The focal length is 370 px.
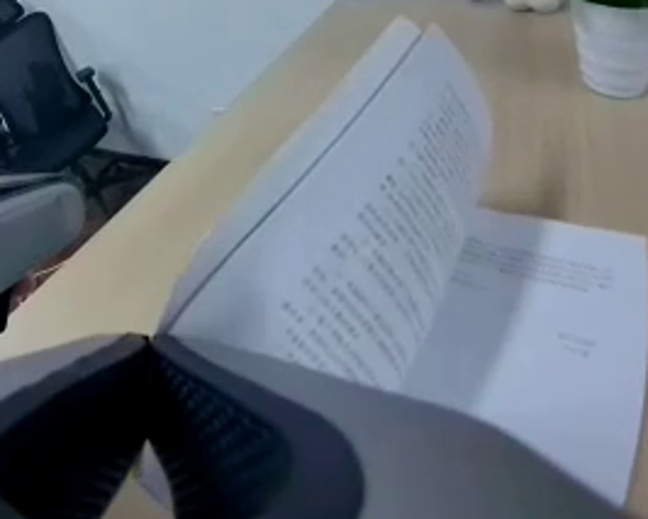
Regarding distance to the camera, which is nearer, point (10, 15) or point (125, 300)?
point (125, 300)

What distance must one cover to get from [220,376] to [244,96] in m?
0.529

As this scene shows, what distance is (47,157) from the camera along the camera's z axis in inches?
47.99

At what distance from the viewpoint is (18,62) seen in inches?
44.64

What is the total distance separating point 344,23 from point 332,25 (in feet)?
0.086

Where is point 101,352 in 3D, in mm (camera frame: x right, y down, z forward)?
(-56, 28, 87)

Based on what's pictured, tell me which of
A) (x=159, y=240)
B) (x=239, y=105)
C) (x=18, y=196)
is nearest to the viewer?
(x=18, y=196)

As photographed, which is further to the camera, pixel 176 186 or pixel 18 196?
pixel 176 186

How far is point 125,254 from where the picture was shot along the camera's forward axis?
1.152 feet

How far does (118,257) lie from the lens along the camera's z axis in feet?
1.148

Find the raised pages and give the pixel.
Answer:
[356, 203]

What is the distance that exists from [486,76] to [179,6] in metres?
0.962

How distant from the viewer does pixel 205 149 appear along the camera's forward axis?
0.452 m

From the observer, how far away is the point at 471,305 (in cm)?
25.2

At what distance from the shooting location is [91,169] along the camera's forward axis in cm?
182.8

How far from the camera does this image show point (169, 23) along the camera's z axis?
3.199ft

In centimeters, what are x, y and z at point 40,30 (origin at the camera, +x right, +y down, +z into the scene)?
(-125.6, -105.4, 112.1)

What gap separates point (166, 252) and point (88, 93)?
65.59 inches
